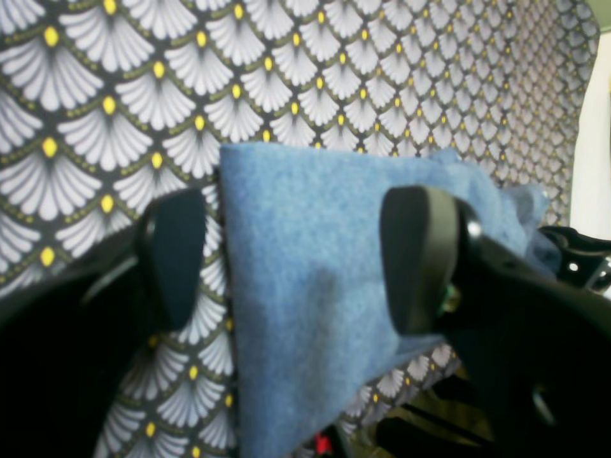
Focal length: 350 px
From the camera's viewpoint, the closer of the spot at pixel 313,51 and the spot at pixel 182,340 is the spot at pixel 182,340.
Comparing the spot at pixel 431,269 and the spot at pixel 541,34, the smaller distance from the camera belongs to the spot at pixel 431,269.
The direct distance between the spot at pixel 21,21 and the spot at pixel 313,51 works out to 14 centimeters.
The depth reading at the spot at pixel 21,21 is 12 centimeters.
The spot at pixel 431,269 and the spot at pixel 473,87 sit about 32 centimeters from each other.
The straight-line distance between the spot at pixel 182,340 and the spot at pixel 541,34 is 56 centimeters.
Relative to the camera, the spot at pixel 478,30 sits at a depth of 34 centimeters.
